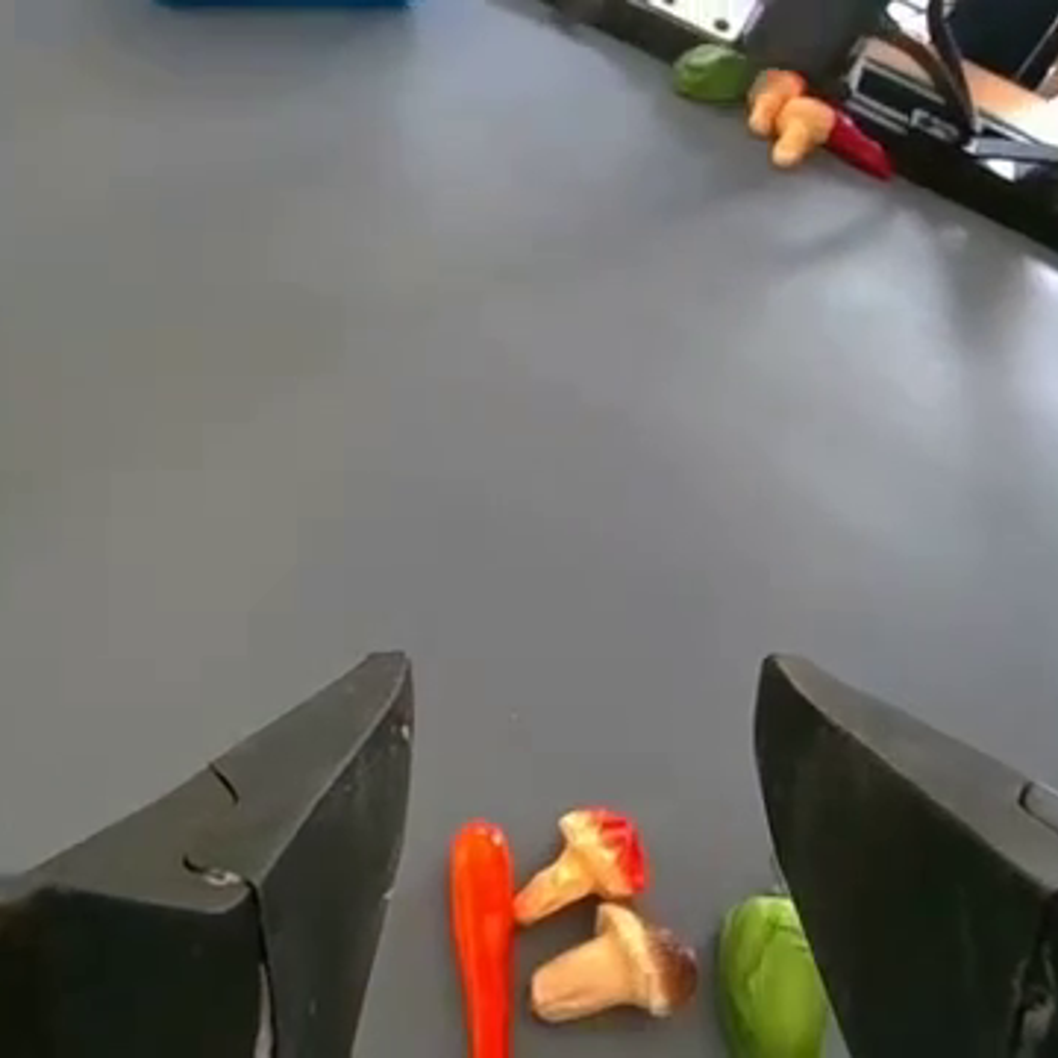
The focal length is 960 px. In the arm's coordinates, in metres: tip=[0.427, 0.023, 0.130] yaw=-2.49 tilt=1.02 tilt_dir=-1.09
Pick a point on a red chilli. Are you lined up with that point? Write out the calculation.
Red chilli: at (483, 938)
Going straight down, the gripper lands at: (382, 974)
Error right in the picture ≈ 0.020 m
Error up in the picture ≈ 0.006 m
Picture right, in the arm's axes = (cos(yaw), sin(yaw)) = (cos(-2.49), sin(-2.49)) = (-0.795, -0.606)
Picture up, in the arm's axes = (-sin(yaw), cos(yaw)) = (0.606, -0.795)
Move = error right × picture right + error up × picture up = 0.020 × (-0.795, -0.606) + 0.006 × (0.606, -0.795) = (-0.012, -0.017) m
New position = tip + move = (0.427, 0.023) + (-0.012, -0.017) = (0.415, 0.006) m
Distance to move = √((-0.012)² + (-0.017)²) = 0.021 m
Lined up (within 0.02 m)? 0.021 ≥ 0.02, so no
